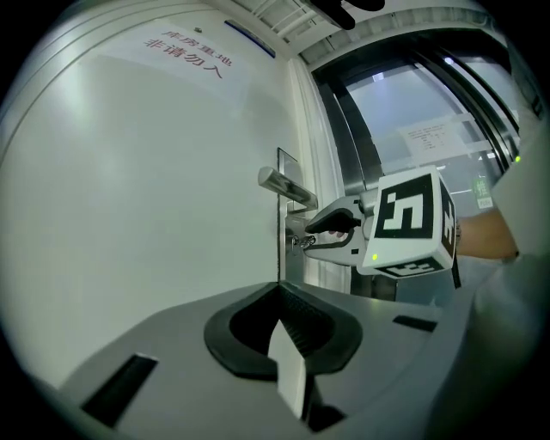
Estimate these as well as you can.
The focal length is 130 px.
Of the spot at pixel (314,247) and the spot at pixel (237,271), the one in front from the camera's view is the spot at pixel (237,271).
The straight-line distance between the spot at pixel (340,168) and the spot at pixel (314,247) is 50.3 cm.
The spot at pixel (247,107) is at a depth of 20.9 cm.
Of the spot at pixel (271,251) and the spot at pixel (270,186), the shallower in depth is the spot at pixel (270,186).
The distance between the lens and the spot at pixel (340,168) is 53.8 cm.
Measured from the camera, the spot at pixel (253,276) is 17.7 cm away.
